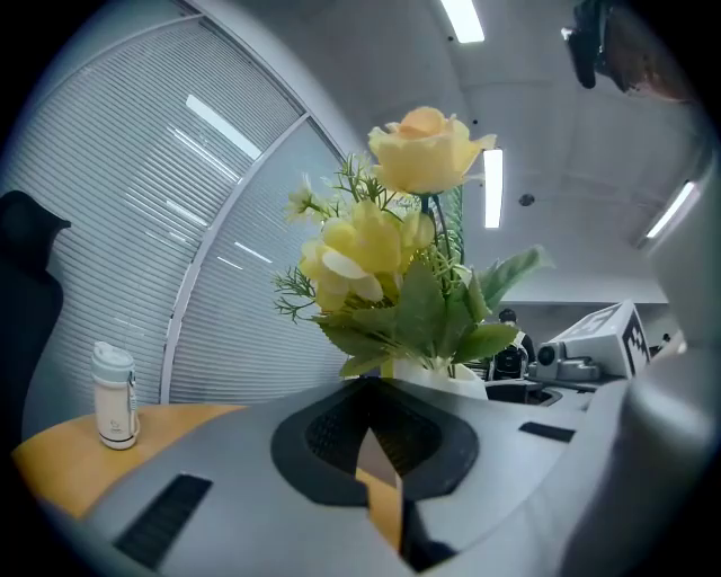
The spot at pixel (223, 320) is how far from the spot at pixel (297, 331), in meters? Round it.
0.39 m
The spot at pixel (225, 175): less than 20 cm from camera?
no
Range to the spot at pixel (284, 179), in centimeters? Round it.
77 cm
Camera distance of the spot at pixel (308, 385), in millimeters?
919 mm
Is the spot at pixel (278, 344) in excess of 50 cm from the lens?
yes
